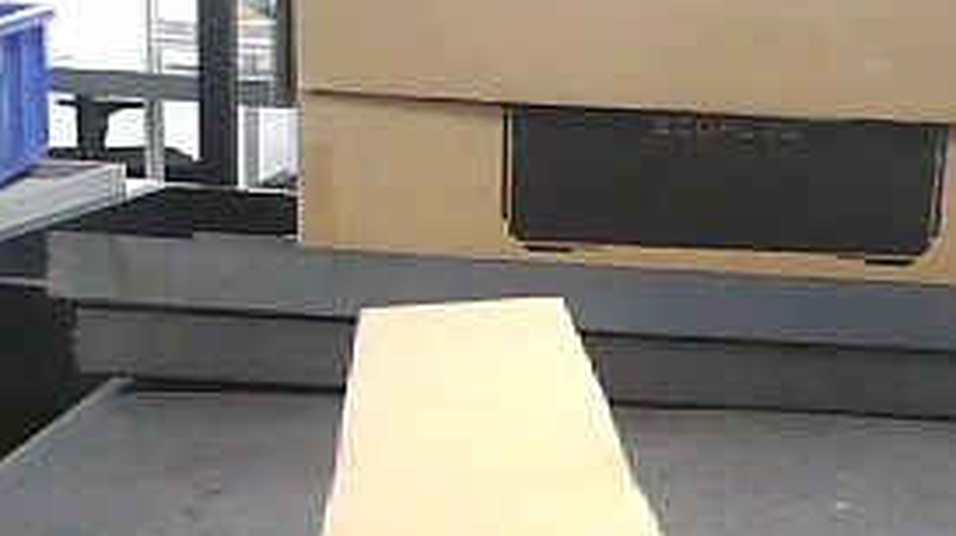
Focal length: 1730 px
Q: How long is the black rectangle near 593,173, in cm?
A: It's about 23.7 centimeters long.
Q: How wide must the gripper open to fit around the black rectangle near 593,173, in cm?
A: About 7.0 centimeters across.
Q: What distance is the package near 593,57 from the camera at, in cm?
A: Maybe 91.3 centimeters.
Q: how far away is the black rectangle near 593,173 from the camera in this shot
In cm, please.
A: Around 93.5 centimeters.
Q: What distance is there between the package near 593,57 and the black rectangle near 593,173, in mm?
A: Somewhere around 61 millimeters.
